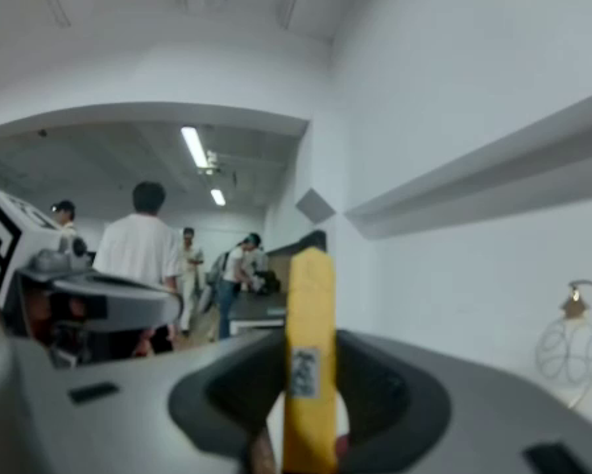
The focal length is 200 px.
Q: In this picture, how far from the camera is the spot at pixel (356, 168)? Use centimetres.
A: 96.2
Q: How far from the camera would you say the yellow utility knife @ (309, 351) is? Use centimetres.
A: 10.2
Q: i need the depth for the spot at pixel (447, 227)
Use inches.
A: 23.3
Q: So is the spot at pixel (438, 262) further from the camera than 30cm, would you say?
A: Yes
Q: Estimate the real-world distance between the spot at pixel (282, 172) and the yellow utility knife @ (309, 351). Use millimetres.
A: 4042
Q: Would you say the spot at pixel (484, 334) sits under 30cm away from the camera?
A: No
